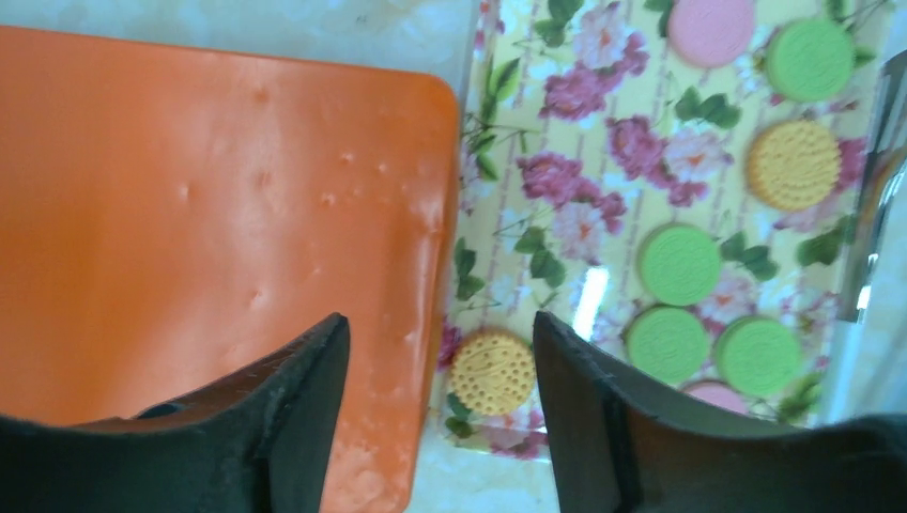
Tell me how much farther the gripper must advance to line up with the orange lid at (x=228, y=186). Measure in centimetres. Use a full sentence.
The remaining forward travel before the fingers are even with the orange lid at (x=228, y=186) is 6.9 cm.
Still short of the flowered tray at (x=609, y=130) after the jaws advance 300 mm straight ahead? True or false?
False
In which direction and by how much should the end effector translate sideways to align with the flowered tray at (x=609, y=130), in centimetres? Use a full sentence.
The off-center distance of the flowered tray at (x=609, y=130) from the gripper centerline is 9.1 cm to the right.
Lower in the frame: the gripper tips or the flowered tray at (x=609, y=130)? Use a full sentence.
In the frame, the gripper tips appear lower than the flowered tray at (x=609, y=130).
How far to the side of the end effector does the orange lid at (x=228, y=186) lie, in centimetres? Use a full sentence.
For the fingers to line up with the orange lid at (x=228, y=186), the hand should shift 9.1 cm to the left.
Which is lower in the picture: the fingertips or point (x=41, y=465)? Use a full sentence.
Point (x=41, y=465) is lower in the picture.
